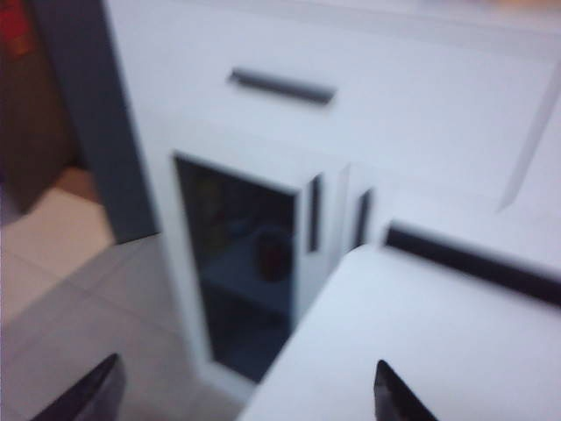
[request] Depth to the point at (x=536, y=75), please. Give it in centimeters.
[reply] Its depth is about 37.1 cm.
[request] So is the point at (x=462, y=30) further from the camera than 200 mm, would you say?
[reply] Yes
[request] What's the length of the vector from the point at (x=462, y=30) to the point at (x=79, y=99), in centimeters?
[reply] I'd say 122.0 cm.
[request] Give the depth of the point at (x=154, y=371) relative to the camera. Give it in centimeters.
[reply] Looks like 126.4 cm.
